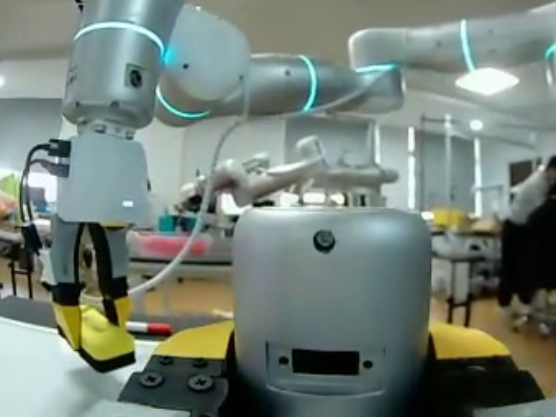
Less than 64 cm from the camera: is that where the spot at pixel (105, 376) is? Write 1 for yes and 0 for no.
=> 1
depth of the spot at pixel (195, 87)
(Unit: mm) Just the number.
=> 346
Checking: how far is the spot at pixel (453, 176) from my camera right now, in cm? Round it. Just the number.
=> 456
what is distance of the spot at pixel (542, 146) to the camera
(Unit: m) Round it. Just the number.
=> 3.96
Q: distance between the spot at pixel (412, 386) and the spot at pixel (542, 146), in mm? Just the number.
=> 5511
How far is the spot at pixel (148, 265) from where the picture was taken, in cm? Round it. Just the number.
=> 132
